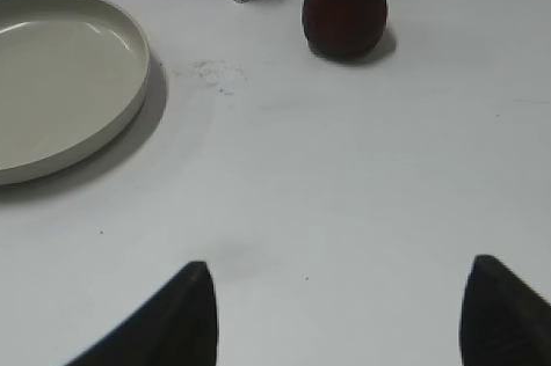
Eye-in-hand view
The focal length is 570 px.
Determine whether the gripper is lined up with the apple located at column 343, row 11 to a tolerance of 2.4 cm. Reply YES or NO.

YES.

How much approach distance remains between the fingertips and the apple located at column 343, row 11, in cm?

Roughly 38.3 cm.

